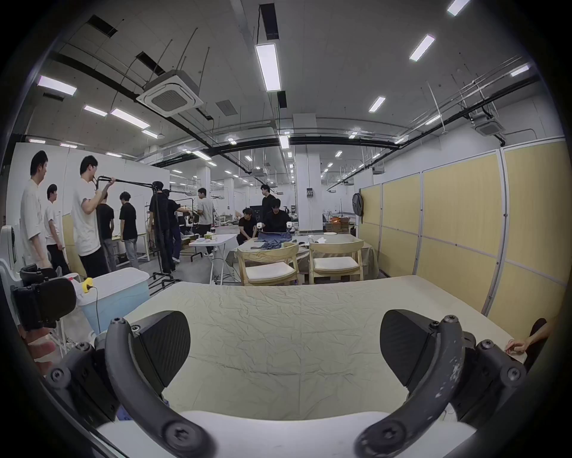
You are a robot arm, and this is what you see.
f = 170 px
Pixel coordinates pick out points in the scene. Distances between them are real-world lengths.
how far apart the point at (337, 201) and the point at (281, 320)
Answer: 755.9 centimeters.
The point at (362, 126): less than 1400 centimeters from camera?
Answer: Yes.
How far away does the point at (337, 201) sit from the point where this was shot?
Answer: 770.4 centimeters.
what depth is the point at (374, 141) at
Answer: 569.1 centimeters.
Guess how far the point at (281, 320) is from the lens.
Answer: 76.8 centimeters.
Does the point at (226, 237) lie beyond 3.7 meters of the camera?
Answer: No.
